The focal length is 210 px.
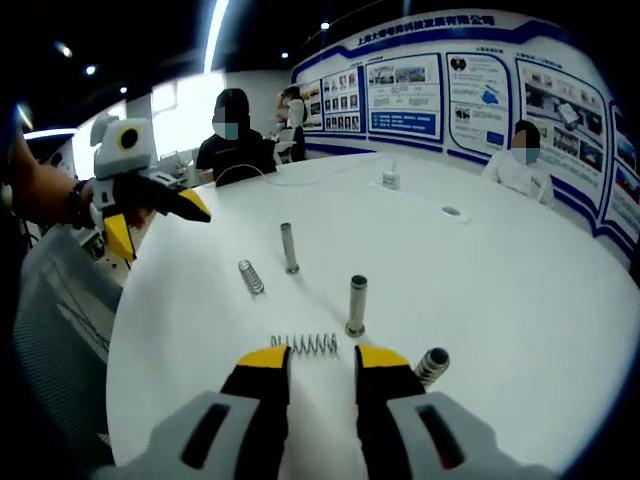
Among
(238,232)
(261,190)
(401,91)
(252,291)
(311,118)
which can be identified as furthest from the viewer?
(311,118)

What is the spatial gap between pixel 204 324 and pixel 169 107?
489.0cm

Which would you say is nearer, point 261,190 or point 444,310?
point 444,310

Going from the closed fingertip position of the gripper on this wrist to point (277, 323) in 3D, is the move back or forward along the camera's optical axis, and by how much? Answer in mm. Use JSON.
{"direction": "forward", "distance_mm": 54}

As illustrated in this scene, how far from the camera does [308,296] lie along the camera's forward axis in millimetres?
208

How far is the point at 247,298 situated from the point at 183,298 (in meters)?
0.086

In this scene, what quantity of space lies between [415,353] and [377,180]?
0.501 m

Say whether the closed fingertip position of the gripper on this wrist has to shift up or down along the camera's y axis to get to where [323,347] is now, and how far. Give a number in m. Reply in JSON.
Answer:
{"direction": "down", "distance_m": 0.019}

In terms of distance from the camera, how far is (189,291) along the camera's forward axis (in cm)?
21.4

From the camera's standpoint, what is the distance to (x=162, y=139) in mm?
2946

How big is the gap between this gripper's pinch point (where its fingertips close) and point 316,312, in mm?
65

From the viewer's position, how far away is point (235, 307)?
0.196 metres

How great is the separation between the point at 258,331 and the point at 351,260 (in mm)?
138

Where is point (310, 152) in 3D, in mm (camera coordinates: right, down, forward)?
(-280, -2048, 4231)

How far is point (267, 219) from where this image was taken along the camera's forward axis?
14.57 inches

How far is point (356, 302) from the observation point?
0.144 metres

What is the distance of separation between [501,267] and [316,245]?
0.271 m

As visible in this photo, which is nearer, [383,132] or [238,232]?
[238,232]

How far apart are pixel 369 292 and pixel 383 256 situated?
0.068m

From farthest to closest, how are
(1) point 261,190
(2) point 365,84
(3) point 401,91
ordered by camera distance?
(2) point 365,84, (3) point 401,91, (1) point 261,190

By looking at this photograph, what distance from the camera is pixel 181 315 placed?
0.182m

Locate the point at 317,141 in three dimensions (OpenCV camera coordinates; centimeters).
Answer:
(-11.9, -211.7, 384.7)

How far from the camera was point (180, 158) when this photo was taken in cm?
335.8

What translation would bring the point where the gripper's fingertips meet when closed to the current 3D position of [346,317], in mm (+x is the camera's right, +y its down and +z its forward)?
(17, 2, 57)

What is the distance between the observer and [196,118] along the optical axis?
3.159 metres

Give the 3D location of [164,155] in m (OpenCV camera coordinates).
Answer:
(-3.272, -1.886, 3.106)

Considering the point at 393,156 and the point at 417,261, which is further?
the point at 393,156
